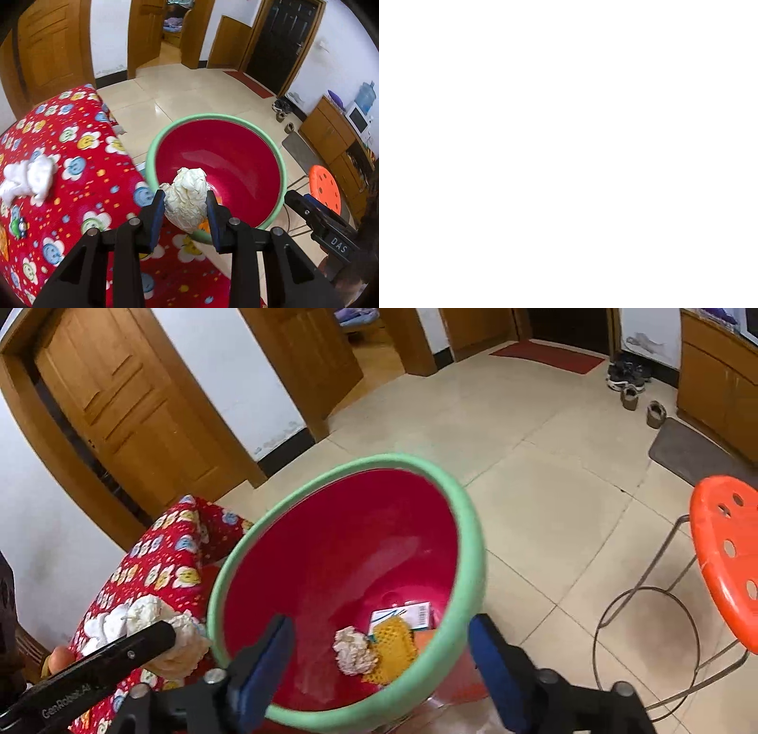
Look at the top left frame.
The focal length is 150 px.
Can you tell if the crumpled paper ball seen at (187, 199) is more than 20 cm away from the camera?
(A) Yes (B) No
B
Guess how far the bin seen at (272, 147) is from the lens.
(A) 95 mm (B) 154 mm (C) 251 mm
C
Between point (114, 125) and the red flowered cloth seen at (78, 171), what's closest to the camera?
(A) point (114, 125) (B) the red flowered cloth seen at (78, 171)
B
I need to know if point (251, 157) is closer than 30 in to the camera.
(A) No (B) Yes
B
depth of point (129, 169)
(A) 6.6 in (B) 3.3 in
A
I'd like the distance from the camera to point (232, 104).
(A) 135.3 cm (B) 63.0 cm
A
